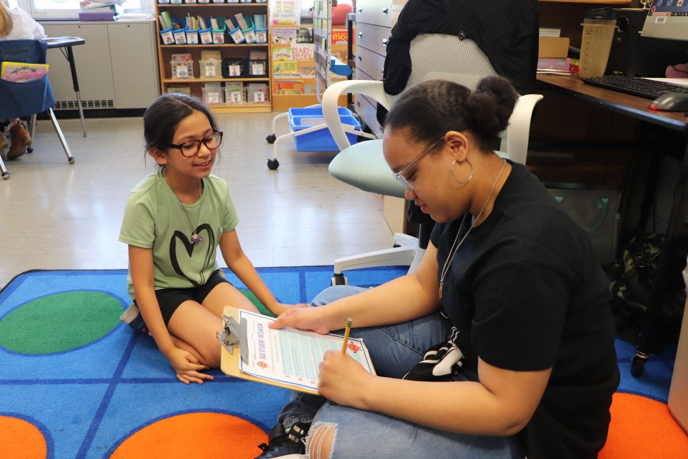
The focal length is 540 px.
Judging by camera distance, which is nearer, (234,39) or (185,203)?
(185,203)

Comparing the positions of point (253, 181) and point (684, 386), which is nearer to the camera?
point (684, 386)

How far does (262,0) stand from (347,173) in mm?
3738

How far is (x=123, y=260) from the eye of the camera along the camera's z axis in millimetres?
2092

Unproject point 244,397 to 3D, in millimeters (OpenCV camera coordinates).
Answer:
(-245, 416, 1345)

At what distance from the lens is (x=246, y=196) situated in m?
2.87

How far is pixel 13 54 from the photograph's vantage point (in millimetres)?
2947

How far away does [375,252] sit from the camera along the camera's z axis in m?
1.90

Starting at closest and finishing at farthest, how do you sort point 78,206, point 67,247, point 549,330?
point 549,330 → point 67,247 → point 78,206

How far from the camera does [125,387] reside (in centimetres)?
137

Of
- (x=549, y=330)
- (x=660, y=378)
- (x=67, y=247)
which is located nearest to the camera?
(x=549, y=330)

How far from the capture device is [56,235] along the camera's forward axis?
2.33 meters

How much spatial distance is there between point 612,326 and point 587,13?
1.50 m

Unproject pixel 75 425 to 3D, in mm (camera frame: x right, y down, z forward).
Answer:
(-610, 446, 1233)

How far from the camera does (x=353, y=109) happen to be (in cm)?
504

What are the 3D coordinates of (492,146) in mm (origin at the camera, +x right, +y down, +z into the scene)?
(225, -127, 826)

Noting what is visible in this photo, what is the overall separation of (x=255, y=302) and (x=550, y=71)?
142cm

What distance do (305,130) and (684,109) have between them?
2302mm

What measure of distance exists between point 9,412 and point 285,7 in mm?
4310

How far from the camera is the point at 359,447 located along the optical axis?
0.86m

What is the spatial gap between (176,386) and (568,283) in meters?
1.02

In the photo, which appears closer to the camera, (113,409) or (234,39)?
(113,409)

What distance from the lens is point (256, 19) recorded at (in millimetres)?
4887
